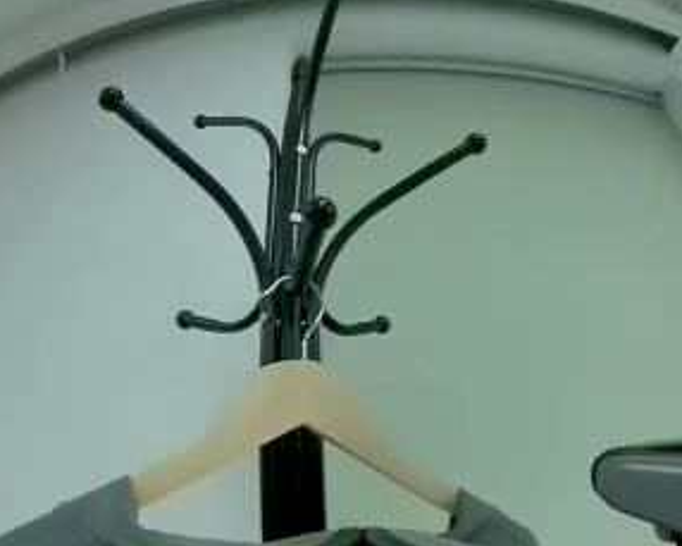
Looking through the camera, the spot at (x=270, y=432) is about 0.199 m away.
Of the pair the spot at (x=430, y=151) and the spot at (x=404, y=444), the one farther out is the spot at (x=430, y=151).
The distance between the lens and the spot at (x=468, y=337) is 0.835 m.
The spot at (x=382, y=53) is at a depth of 1.387 m.
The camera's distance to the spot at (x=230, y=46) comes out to 1.274 m.
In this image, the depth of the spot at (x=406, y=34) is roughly 1.319 m.
